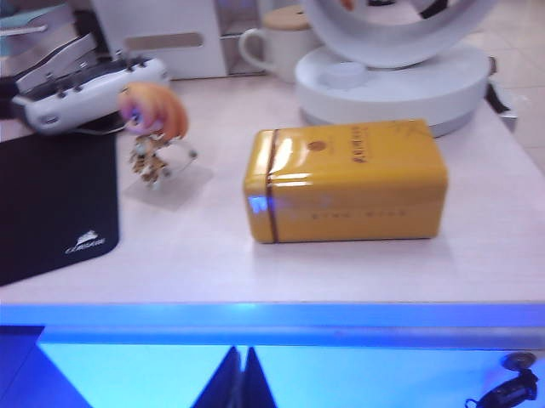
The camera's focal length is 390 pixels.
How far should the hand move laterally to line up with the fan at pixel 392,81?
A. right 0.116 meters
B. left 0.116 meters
A
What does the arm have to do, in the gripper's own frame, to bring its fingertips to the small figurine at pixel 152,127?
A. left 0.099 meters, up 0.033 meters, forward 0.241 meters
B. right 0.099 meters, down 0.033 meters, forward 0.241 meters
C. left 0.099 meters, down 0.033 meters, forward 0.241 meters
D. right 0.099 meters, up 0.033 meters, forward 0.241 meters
C
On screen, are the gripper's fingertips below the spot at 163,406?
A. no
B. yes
A
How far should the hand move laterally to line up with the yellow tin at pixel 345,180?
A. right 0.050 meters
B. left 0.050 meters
A
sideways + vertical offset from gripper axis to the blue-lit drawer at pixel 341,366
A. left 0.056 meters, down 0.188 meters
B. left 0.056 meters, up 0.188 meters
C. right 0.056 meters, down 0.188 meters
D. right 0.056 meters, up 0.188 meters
C
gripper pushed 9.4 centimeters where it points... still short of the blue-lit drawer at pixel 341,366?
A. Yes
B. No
A
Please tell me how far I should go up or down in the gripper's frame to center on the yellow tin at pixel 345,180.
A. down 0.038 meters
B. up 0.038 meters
A
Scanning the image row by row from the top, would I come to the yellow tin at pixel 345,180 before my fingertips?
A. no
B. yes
B
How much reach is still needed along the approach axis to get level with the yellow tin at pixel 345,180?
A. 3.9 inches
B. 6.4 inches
B
